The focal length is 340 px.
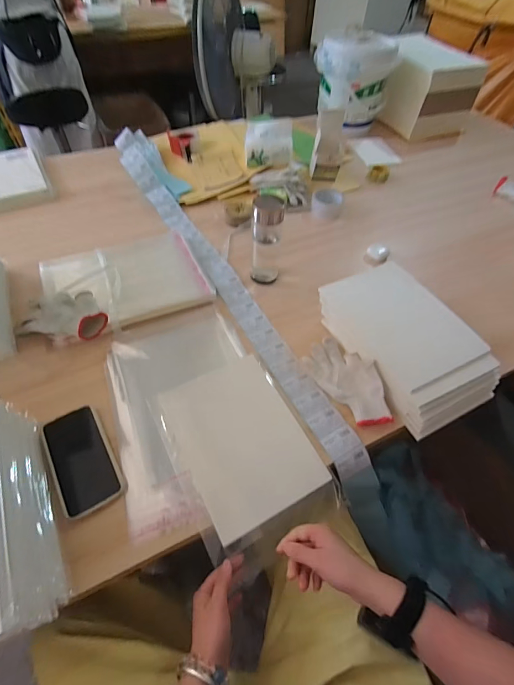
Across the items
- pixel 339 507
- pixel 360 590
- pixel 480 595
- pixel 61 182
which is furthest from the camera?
pixel 61 182

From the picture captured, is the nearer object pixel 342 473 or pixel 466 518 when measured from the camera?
pixel 342 473

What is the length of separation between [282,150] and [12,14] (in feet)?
5.043

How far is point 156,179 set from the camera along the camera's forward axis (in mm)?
967

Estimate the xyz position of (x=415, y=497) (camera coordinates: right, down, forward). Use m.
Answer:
(0.484, 0.472, 1.028)

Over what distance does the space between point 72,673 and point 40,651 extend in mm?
61

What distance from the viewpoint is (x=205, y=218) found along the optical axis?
3.053 ft

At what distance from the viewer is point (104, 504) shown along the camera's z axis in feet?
1.584

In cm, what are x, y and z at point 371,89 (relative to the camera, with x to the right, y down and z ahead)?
(39.8, -87.7, 117.0)

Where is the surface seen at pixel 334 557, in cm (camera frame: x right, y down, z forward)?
(9.4, 26.0, 40.8)

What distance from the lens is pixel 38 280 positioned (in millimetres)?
764

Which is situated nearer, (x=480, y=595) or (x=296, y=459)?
(x=296, y=459)

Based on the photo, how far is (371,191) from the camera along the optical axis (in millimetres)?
1073

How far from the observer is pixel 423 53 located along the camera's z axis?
1.146 m

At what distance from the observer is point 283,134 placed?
3.383 feet

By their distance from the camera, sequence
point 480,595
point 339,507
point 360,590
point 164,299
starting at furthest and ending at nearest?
point 480,595
point 164,299
point 339,507
point 360,590

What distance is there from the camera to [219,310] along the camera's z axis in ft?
2.320

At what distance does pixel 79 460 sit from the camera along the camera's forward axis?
638mm

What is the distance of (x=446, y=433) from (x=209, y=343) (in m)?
0.838

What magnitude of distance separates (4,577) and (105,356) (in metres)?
0.377

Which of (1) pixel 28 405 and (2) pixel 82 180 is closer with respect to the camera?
(1) pixel 28 405

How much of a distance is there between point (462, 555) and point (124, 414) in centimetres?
95.7

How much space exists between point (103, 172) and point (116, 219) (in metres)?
0.228
